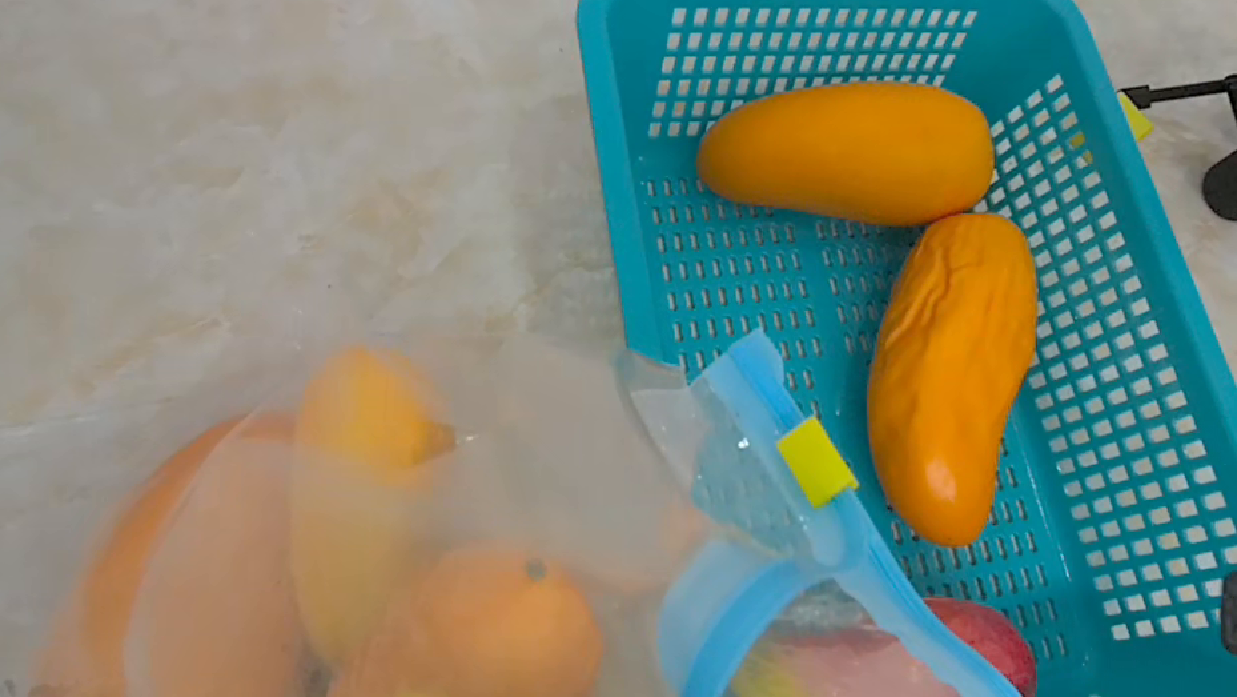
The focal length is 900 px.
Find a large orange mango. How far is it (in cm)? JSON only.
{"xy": [954, 359], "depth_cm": 40.6}
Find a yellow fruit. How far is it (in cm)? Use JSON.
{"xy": [874, 153], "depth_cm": 42.5}
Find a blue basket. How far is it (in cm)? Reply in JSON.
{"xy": [1140, 497], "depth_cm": 40.3}
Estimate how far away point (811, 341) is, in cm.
44.8
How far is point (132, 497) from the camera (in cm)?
35.3
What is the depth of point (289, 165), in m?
0.42
